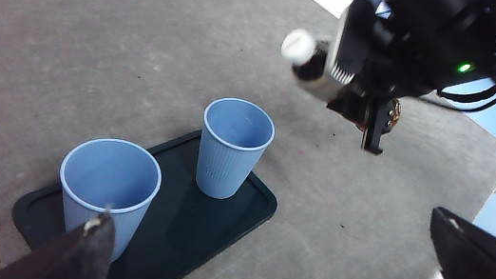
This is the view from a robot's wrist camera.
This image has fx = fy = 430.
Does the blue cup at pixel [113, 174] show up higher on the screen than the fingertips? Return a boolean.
True
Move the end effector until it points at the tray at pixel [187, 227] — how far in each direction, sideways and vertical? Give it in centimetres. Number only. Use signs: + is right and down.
-10.0, +21.9
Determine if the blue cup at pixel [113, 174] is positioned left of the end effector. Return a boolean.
True
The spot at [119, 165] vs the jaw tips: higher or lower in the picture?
Higher
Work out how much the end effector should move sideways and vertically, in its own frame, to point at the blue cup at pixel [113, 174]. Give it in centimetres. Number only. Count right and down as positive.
-15.9, +13.0
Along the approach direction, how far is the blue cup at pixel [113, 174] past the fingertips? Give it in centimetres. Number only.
27.5
